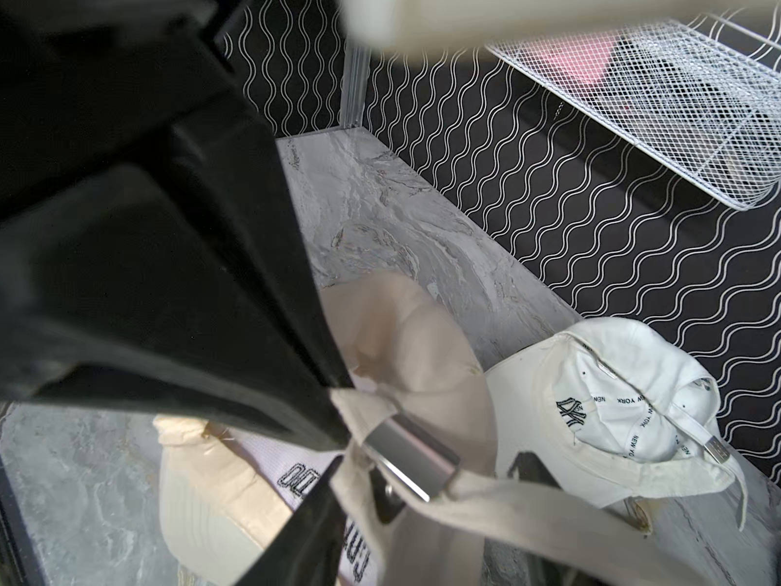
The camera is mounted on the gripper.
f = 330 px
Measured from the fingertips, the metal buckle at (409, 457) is 0.9 in away.
